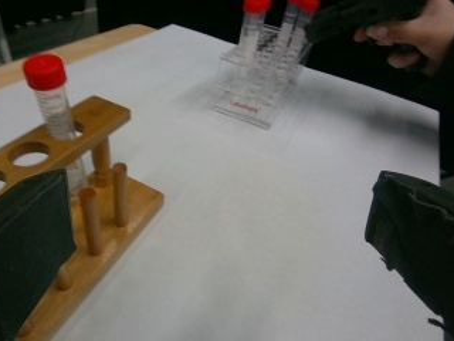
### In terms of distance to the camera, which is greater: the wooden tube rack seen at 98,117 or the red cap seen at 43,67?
the wooden tube rack

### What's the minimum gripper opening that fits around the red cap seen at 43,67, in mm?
19 mm

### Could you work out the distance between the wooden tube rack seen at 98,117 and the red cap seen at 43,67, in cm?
5.7 cm

